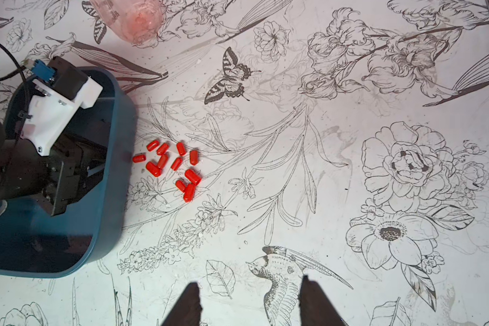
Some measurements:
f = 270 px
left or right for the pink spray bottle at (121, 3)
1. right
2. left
2. left
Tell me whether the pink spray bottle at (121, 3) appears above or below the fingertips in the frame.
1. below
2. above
2. above
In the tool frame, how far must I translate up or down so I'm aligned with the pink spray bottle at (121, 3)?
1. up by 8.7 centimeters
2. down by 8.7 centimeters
1. up by 8.7 centimeters
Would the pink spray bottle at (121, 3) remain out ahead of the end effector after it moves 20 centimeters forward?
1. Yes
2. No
1. Yes
